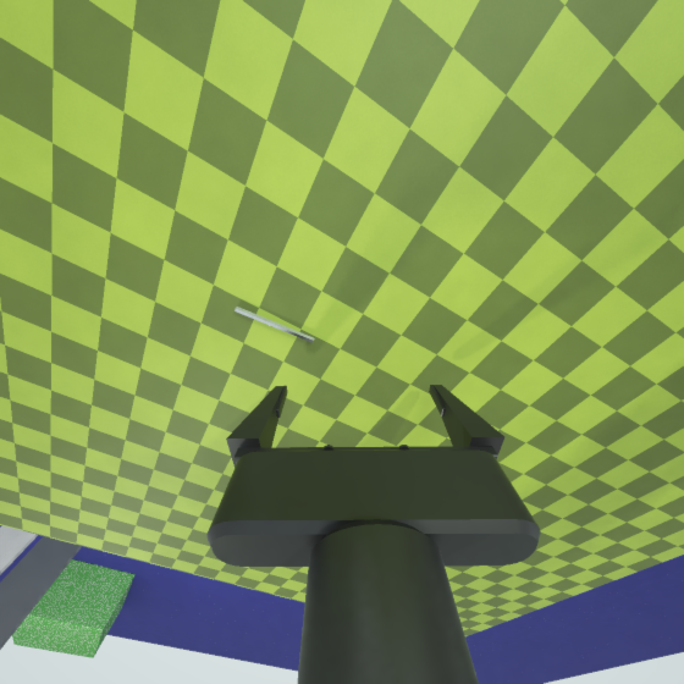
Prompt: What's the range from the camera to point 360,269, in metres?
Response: 0.147

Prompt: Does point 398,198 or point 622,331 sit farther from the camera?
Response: point 622,331

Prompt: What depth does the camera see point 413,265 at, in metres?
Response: 0.146

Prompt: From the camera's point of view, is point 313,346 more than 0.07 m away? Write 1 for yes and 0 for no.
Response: 1

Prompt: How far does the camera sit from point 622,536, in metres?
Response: 0.273

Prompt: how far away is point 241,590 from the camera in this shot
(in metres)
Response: 1.965

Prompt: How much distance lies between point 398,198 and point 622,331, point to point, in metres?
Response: 0.166

